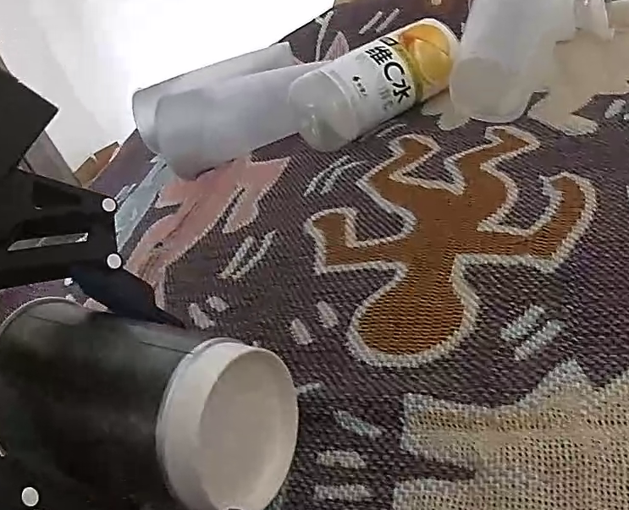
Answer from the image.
Input: I need to know: is the point at x=258, y=343 nearer the camera than the point at x=480, y=36 is?
Output: Yes
Input: I want to know how far the point at x=134, y=99 is from the point at x=258, y=343. I need it in cm. Reply in plain English.
Output: Taking depth into account, the point at x=134, y=99 and the point at x=258, y=343 are 45.4cm apart.
Input: At what distance from the camera does the point at x=88, y=479 appear in cm? Reply in plain English.
Output: In this image, the depth of the point at x=88, y=479 is roughly 16.8cm.
Input: The point at x=583, y=197 nearer to the lens than the point at x=134, y=99?
Output: Yes
Input: Please tell me the depth of the point at x=373, y=145 as seen from the camera. I need it in cm. Reply in plain English.
Output: From the viewpoint of this photo, the point at x=373, y=145 is 36.8cm away.
Input: What's the depth to the point at x=417, y=249 in cm? Reply in plain English.
Output: In camera coordinates, the point at x=417, y=249 has a depth of 25.6cm.
